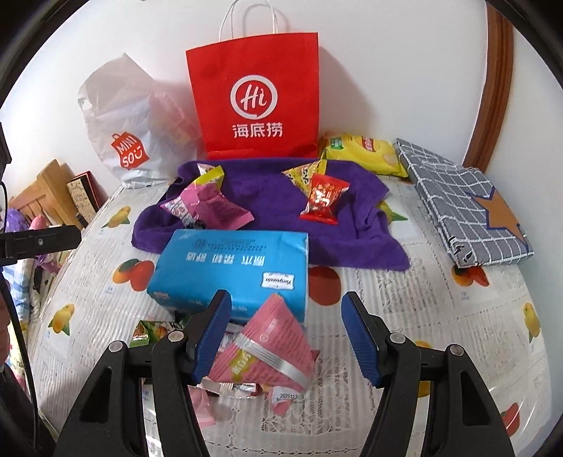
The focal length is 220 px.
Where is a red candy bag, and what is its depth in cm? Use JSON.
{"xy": [327, 189], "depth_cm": 29.3}
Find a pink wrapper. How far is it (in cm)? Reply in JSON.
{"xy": [272, 329], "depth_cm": 14.4}
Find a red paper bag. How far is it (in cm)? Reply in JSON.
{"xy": [255, 88], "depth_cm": 29.7}
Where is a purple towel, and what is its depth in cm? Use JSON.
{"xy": [360, 242], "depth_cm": 23.1}
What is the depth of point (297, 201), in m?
0.338
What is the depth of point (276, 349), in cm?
13.4
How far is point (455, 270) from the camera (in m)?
0.232
